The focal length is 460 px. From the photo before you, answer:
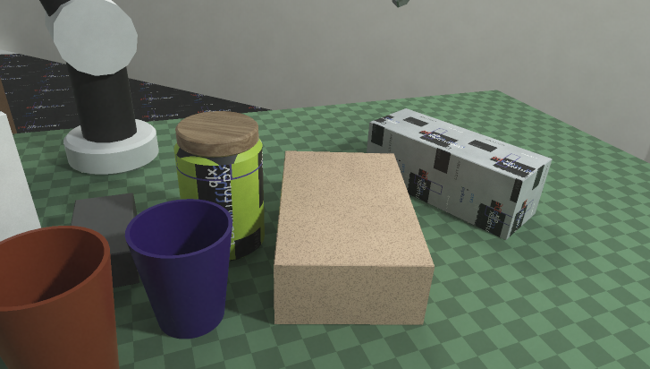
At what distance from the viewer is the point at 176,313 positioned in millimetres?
343

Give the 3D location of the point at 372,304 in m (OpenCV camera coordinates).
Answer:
(0.038, 0.095, 0.369)

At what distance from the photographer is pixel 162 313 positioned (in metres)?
0.347

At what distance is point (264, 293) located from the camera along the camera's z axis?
1.337 feet

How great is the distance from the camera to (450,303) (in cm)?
40.6

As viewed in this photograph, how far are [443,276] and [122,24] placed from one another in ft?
1.409

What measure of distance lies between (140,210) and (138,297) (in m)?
0.140

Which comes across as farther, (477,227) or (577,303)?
(477,227)

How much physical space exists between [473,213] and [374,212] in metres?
0.153

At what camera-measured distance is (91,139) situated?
0.572 metres

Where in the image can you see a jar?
(224, 171)

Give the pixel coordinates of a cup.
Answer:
[55, 327]

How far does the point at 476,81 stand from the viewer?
2.656 metres

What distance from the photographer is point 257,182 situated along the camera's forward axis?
41.8cm

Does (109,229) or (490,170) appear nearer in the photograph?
(109,229)

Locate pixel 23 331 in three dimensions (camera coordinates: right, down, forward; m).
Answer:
(-0.159, 0.078, 0.250)

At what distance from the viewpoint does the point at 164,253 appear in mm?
376

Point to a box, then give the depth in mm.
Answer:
(462, 170), 498 mm

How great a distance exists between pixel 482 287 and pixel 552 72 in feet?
7.908
